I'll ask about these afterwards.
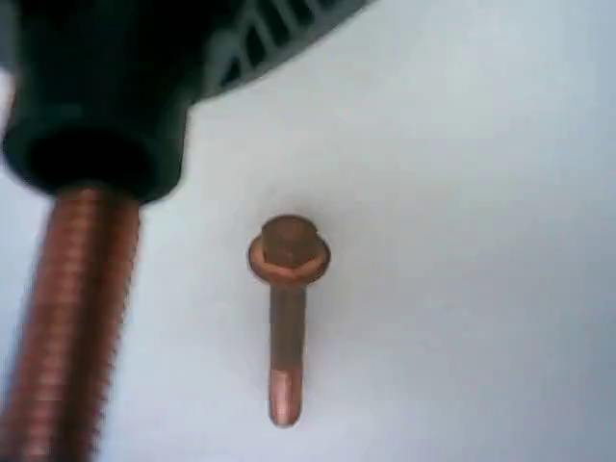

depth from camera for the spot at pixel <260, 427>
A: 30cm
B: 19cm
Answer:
B: 19cm
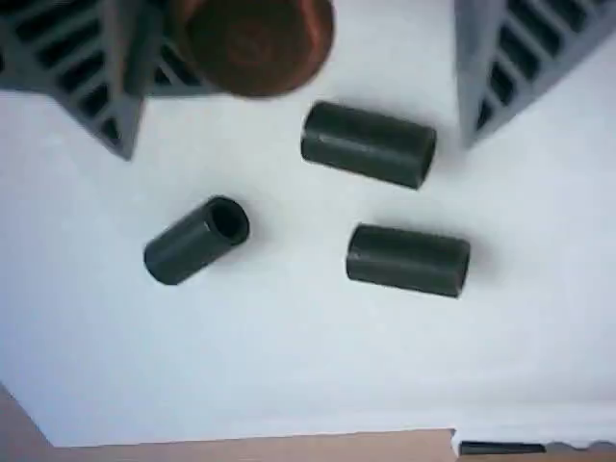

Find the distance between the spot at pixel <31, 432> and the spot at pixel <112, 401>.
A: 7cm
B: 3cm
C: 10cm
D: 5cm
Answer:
B: 3cm
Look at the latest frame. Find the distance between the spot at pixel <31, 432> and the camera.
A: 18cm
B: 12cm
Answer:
A: 18cm
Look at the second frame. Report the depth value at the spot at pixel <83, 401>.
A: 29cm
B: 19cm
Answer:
B: 19cm
